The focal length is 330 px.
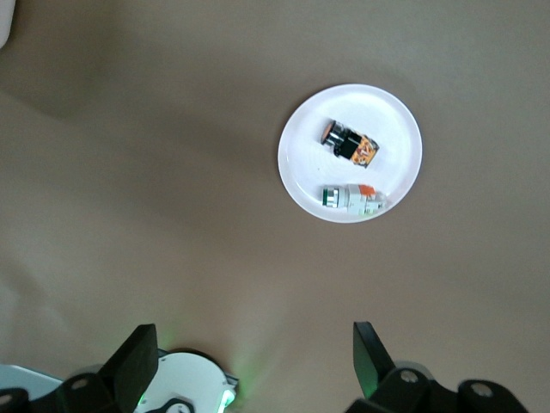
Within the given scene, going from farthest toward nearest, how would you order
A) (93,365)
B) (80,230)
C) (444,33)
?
(93,365)
(80,230)
(444,33)

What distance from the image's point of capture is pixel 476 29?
0.375 meters

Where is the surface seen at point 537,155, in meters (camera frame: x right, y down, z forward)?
(0.336, -0.068, 0.424)

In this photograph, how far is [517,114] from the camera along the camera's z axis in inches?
16.03

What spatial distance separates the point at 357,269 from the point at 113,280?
42.0 centimetres

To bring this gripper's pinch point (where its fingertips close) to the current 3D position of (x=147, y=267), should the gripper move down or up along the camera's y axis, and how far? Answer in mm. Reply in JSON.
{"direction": "down", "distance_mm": 40}

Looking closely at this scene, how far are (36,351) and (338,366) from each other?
0.614 meters

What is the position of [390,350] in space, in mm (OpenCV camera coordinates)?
(200, 252, 584)

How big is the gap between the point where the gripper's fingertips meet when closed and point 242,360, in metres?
0.523

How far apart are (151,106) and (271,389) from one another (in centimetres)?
56.2

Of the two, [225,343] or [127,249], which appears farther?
[225,343]

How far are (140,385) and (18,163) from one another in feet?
1.716

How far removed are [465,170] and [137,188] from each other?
0.468m

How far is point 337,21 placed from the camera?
38.6 cm

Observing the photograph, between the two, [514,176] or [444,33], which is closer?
[444,33]

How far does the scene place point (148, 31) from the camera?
41.0 centimetres

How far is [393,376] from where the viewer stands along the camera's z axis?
4.11 inches

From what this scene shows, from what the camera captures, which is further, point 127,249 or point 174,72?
point 127,249

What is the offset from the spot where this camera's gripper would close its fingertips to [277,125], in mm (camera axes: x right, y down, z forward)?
(11, -169, 278)

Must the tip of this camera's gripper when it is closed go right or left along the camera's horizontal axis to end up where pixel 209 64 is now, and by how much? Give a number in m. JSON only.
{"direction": "left", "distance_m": 0.075}

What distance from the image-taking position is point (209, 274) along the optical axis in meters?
0.554

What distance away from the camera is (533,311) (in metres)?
0.521

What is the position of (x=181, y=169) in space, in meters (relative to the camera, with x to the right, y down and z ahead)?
(-0.138, -0.055, 0.482)

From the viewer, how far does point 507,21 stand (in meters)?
0.369

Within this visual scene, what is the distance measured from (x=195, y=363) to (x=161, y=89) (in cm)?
47.8

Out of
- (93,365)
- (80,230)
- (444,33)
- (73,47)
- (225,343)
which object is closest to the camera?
(444,33)

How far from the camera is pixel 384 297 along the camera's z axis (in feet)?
1.765
